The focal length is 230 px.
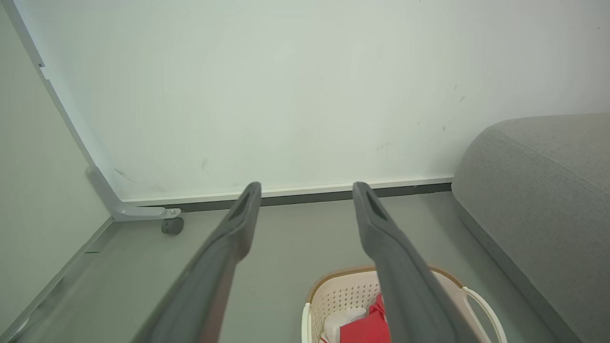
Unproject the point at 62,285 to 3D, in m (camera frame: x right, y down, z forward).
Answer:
(-0.659, 0.282, 0.569)

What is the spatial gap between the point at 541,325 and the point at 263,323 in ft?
2.021

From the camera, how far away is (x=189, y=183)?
74.0 cm

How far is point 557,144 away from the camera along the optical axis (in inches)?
17.53

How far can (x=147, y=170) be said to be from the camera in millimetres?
703

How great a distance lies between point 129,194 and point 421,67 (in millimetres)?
973

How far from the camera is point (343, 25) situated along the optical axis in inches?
21.50

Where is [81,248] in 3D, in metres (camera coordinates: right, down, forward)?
(-0.599, 0.182, 0.574)

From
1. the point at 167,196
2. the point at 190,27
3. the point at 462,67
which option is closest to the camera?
the point at 190,27

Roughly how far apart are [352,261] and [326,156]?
322mm

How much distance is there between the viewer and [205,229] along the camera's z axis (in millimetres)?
732

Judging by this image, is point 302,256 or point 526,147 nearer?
point 526,147

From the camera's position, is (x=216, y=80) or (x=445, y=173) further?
(x=445, y=173)

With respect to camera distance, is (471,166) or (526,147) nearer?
(526,147)

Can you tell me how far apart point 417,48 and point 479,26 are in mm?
167

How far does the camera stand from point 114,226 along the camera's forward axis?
72.4 centimetres

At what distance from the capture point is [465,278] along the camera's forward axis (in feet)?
1.886

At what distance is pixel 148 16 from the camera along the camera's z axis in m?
0.499

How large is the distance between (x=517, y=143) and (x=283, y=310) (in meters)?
0.653

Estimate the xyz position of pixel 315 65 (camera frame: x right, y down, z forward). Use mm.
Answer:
(21, -296, 588)

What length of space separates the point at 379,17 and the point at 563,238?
1.949 feet

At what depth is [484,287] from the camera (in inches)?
21.82

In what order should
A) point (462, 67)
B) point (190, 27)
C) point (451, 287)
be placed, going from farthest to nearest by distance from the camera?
1. point (462, 67)
2. point (190, 27)
3. point (451, 287)
